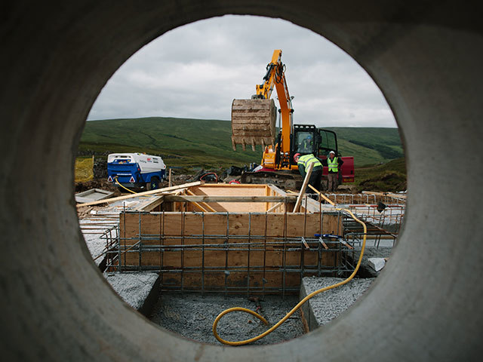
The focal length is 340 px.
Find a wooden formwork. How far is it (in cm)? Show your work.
Location: (230, 248)
Edges: (121, 246), (339, 250)
Size in the image = sqrt((339 - 121)^2 + (250 - 246)^2) = 218 px
Real size ≈ 309.7 cm
Distance = focal length * real size / size in the image = 340 * 309.7 / 218 = 483.0 cm
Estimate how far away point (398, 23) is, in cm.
221.2
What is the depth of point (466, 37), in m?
2.06
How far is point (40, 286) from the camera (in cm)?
214.3
